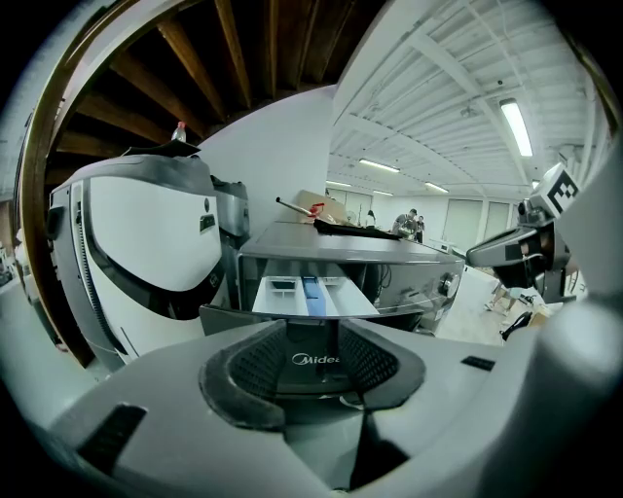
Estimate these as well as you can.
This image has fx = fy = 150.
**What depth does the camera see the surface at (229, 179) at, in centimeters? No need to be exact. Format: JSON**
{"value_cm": 130}

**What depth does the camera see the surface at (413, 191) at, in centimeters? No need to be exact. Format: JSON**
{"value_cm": 442}

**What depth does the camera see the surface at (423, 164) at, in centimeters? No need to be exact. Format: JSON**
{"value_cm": 285}

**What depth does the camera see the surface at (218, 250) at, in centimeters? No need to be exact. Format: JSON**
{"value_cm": 61}

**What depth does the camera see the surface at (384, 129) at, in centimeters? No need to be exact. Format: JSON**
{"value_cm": 202}

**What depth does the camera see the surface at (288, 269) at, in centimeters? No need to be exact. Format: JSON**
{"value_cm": 23}

